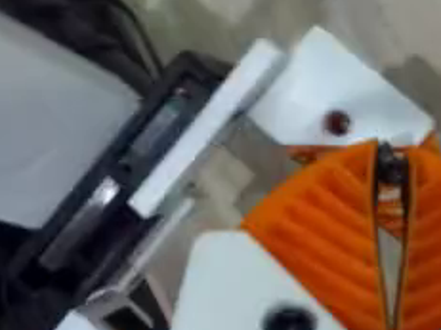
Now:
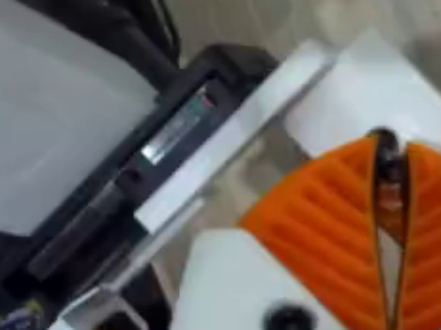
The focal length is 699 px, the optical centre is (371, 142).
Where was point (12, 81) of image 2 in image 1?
[12, 84]
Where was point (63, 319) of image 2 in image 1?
[75, 312]
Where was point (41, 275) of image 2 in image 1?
[51, 267]
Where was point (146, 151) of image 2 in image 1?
[134, 146]
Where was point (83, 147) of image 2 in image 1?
[75, 145]
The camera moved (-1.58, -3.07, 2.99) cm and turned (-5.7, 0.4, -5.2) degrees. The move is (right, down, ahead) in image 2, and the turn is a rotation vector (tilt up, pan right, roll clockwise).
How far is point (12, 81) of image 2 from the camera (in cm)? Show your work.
In image 1: (12, 84)
Lens distortion: small
With the camera's turn undone = (12, 84) rotated by (5.7, -0.4, 5.2) degrees = (10, -20)
Shift in y = -20 - 81 = -101 px
Pixels from centre = -20 - 142 = -162 px
Depth = (focal length · move down - pixels from centre · move ahead) / shift = (699 · (-3.07) - (-162) · 2.99) / (-101) = (-2145.93 - (-484.38)) / (-101) = -1661.55 / (-101) = 16.5 cm
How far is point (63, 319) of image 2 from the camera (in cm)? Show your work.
In image 1: (75, 312)
Lens distortion: small
With the camera's turn undone = (75, 312) rotated by (5.7, -0.4, 5.2) degrees = (63, 213)
Shift in y = 213 - 319 = -106 px
Pixels from centre = 213 - 142 = 71 px
Depth = (focal length · move down - pixels from centre · move ahead) / shift = (699 · (-3.07) - 71 · 2.99) / (-106) = (-2145.93 - 212.29) / (-106) = -2358.22 / (-106) = 22.2 cm
